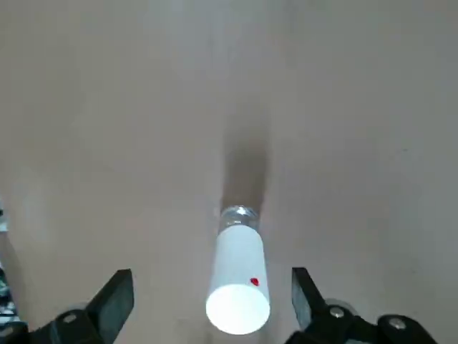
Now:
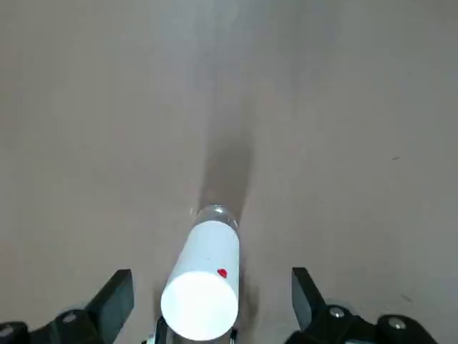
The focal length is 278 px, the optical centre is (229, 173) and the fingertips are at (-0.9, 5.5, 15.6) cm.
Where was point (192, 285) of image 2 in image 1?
[230, 296]
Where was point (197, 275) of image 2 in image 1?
[233, 288]
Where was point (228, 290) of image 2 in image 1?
[261, 297]
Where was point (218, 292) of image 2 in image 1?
[252, 299]
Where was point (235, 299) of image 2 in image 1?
[267, 304]
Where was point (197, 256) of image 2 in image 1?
[230, 269]
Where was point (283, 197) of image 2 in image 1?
[299, 193]
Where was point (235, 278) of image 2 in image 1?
[265, 284]
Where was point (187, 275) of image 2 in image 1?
[225, 288]
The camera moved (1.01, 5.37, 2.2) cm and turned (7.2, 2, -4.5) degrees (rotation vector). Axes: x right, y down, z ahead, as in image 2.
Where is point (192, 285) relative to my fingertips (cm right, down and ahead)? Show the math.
In image 1: (230, 296)
Lens distortion: small
Without the rotation = (230, 296) rotated by (-7.2, -2, 4.5) degrees = (208, 340)
Disparity in y = 340 − 285 = 55 px
Pixels from centre = 340 − 173 = 167 px
Depth = (focal length × move down − pixels from centre × move ahead) ÷ disparity = (278 × 5.37 − 167 × 2.2) ÷ 55 = (1492.86 − 367.4) ÷ 55 = 1125.46 ÷ 55 = 20.5 cm
Right of the camera = (x − centre x) × depth ÷ focal length = (192 − 229) × 20.5 ÷ 278 = -2.7 cm
Down from the camera = (y − centre y) × depth ÷ focal length = (285 − 173) × 20.5 ÷ 278 = 8.3 cm
From the fingertips = (right, down, depth) − fingertips = (-2.7, 8.3, 20.5) − (-0.9, 5.5, 15.6) = (-1.8, 2.8, 4.9) cm
Would the fingertips close on that exact spot? no
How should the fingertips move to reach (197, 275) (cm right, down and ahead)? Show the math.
In image 1: (233, 288)
Lens distortion: small
Without the rotation = (233, 288) rotated by (-7.2, -2, 4.5) degrees = (212, 331)
Disparity in y = 331 − 275 = 56 px
Pixels from centre = 331 − 173 = 158 px
Depth = (focal length × move down − pixels from centre × move ahead) ÷ disparity = (278 × 5.37 − 158 × 2.2) ÷ 56 = (1492.86 − 347.6) ÷ 56 = 1145.26 ÷ 56 = 20.5 cm
Right of the camera = (x − centre x) × depth ÷ focal length = (197 − 229) × 20.5 ÷ 278 = -2.4 cm
Down from the camera = (y − centre y) × depth ÷ focal length = (275 − 173) × 20.5 ÷ 278 = 7.5 cm
From the fingertips = (right, down, depth) − fingertips = (-2.4, 7.5, 20.5) − (-0.9, 5.5, 15.6) = (-1.5, 2.0, 4.9) cm
Would the fingertips close on that exact spot? no
